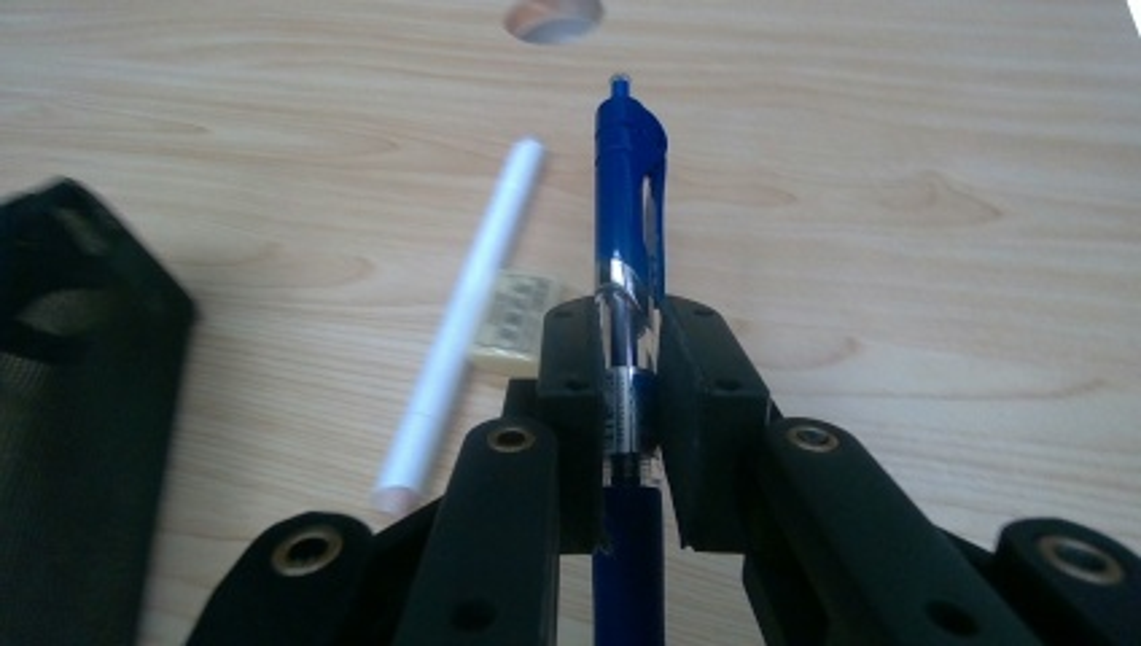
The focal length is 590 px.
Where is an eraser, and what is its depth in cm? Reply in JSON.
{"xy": [528, 292], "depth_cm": 18.5}
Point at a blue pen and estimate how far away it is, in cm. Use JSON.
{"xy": [628, 127], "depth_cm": 14.1}
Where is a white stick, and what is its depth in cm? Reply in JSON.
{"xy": [405, 469], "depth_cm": 16.0}
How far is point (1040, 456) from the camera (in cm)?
15.5
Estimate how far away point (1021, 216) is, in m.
0.20
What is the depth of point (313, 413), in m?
0.18
